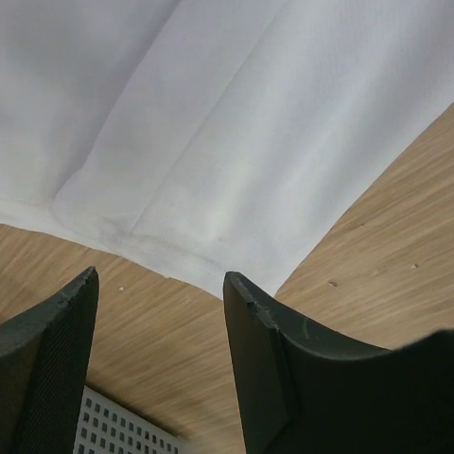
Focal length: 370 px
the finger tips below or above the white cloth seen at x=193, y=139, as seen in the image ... below
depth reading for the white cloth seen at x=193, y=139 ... 7.1in
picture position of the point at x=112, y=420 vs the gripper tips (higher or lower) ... lower
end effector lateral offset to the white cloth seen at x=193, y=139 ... right: 0.6in
